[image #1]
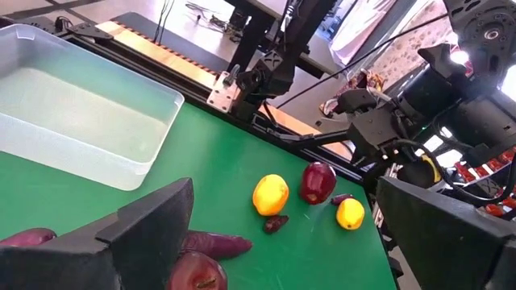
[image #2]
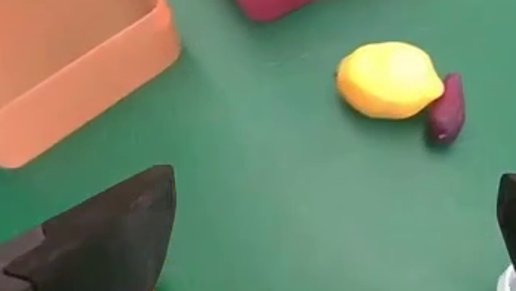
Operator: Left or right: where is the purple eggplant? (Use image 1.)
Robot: left
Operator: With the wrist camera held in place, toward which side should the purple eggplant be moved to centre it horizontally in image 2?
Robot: left
